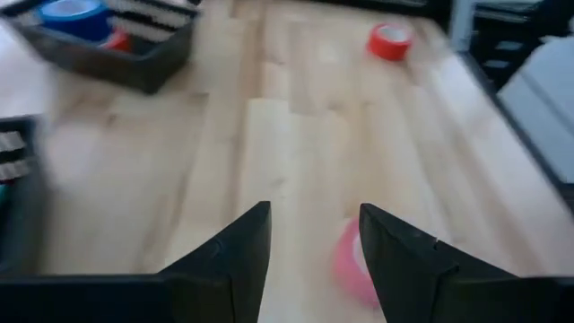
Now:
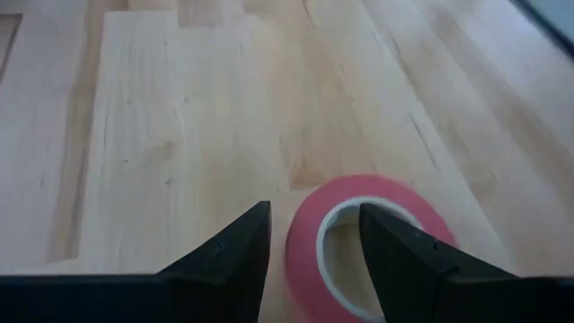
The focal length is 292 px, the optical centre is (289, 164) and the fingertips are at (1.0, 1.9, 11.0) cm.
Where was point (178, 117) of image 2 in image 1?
[286, 165]
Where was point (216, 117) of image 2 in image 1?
[307, 169]
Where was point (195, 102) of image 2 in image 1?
[296, 158]
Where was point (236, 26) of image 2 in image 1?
[322, 117]
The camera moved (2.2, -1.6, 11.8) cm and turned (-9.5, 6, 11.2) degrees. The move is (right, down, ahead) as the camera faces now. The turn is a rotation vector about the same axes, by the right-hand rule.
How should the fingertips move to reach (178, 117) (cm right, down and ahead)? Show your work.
Same point in image 1: (286, 165)
Lens distortion: small
With the camera's turn undone = (286, 165) rotated by (9.5, -6, -11.2) degrees = (251, 120)
Parallax in x = 251 - 178 = 73 px
Pixels from centre = 251 - 289 = -38 px
Depth = (focal length * move right - pixels from centre * move ahead) / parallax = (292 * 2.2 - (-38) * 11.8) / 73 = (642.4 - (-448.4)) / 73 = 1090.8 / 73 = 14.9 cm
Right of the camera = (x - centre x) * depth / focal length = (178 - 289) * 14.9 / 292 = -5.7 cm
Down from the camera = (y - centre y) * depth / focal length = (117 - 164) * 14.9 / 292 = -2.4 cm
Offset = (right, down, depth) - fingertips = (-5.7, -2.4, 14.9) - (1.0, 1.9, 11.0) = (-6.7, -4.3, 3.9) cm
Would closing now pinch that exact spot? no
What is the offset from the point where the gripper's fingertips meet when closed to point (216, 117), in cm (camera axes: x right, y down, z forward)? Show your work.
Same point in image 1: (307, 169)
Lens distortion: small
With the camera's turn undone = (307, 169) rotated by (9.5, -6, -11.2) degrees = (272, 120)
Parallax in x = 272 - 216 = 56 px
Pixels from centre = 272 - 289 = -17 px
Depth = (focal length * move right - pixels from centre * move ahead) / parallax = (292 * 2.2 - (-17) * 11.8) / 56 = (642.4 - (-200.6)) / 56 = 843 / 56 = 15.1 cm
Right of the camera = (x - centre x) * depth / focal length = (216 - 289) * 15.1 / 292 = -3.8 cm
Down from the camera = (y - centre y) * depth / focal length = (117 - 164) * 15.1 / 292 = -2.4 cm
Offset = (right, down, depth) - fingertips = (-3.8, -2.4, 15.1) - (1.0, 1.9, 11.0) = (-4.8, -4.3, 4.1) cm
Would closing now pinch that exact spot? no
